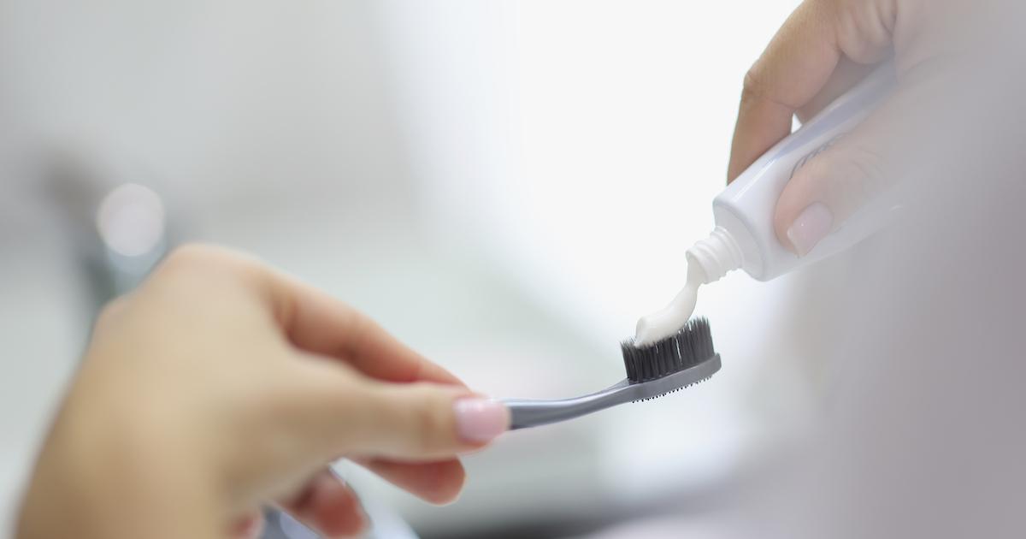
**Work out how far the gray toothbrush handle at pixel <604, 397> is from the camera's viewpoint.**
About 323 millimeters.

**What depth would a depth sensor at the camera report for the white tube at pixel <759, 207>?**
About 339 millimeters.

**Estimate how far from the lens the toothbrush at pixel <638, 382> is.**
About 337 millimeters.

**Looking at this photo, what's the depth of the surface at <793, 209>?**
About 337 millimeters.

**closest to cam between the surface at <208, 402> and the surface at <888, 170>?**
The surface at <208, 402>.

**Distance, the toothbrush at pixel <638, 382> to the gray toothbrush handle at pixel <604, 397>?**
About 19 millimeters.

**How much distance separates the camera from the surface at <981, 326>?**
About 323 millimeters.

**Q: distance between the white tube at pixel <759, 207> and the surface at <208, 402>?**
About 178 millimeters.

